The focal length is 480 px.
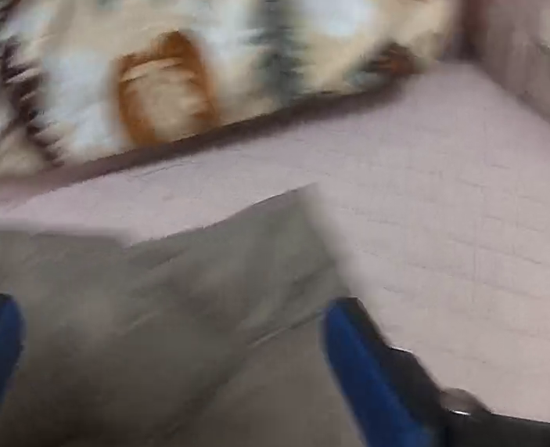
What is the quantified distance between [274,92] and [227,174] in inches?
3.69

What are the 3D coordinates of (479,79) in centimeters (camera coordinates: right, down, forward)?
(27.3, -17.4, 56.7)

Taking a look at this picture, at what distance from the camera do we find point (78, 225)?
17.55 inches

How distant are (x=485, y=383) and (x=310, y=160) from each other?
0.903 feet

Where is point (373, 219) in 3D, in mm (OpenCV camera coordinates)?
(88, -2, 423)

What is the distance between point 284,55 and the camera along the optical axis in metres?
0.443

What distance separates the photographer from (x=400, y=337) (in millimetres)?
345

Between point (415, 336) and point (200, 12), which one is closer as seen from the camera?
point (415, 336)

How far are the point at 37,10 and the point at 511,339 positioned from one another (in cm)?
51.4

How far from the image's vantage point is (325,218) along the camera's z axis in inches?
16.94

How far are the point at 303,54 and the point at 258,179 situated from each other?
0.131 meters

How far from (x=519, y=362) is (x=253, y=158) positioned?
32.2 centimetres

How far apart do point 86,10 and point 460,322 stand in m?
0.437

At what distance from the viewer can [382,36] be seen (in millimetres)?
472

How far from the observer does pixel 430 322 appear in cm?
35.0

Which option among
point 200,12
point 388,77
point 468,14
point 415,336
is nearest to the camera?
point 415,336

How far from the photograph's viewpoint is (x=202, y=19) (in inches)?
16.84

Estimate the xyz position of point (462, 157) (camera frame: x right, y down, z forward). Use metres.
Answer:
(0.196, -0.062, 0.469)

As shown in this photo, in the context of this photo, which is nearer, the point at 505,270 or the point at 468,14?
the point at 505,270

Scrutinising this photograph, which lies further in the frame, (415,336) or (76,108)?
(76,108)

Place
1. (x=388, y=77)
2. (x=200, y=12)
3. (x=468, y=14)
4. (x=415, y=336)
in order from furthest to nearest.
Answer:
(x=468, y=14) > (x=388, y=77) > (x=200, y=12) > (x=415, y=336)

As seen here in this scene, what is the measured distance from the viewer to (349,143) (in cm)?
49.8

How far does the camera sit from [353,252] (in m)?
0.402
